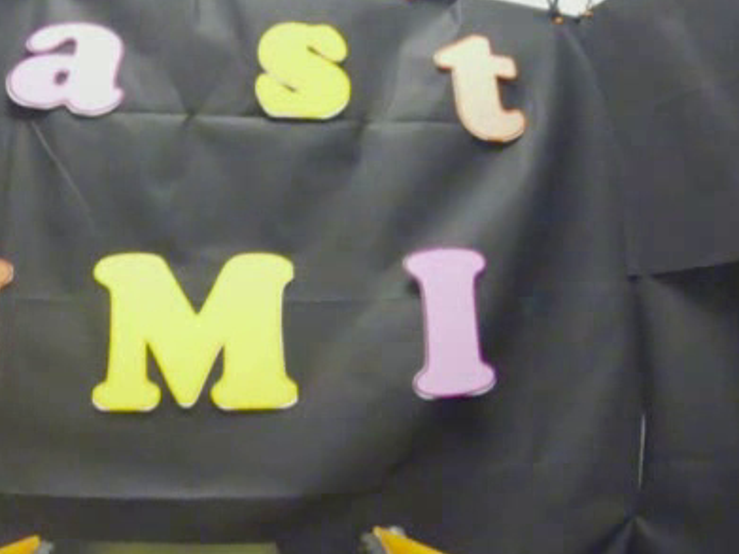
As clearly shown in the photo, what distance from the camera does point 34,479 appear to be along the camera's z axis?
33.42 inches

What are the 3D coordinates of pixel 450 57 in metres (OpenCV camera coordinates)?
(0.212, -0.577, 1.354)

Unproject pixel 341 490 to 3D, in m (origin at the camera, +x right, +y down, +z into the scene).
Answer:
(-0.035, 0.411, 0.992)

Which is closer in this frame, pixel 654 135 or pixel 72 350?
pixel 72 350

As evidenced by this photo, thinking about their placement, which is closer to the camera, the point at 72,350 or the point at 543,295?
the point at 72,350

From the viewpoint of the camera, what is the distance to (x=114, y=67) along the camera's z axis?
111.4cm

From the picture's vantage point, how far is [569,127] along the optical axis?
1.354m

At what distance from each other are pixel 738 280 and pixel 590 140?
523 millimetres

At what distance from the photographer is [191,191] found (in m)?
1.093

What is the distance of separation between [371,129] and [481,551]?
0.964 m

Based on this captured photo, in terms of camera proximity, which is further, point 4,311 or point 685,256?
point 685,256

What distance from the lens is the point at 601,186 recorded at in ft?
4.315

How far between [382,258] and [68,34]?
84.1 cm

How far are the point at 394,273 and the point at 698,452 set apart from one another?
714mm

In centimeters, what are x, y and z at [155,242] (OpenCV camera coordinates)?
(-37.4, -7.3, 105.0)

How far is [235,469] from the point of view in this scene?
95.5cm

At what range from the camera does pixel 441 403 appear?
1.090 m

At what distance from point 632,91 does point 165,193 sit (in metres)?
1.067

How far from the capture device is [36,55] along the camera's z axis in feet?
3.519

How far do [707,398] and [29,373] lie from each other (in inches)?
48.08

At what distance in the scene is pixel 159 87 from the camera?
113.2cm
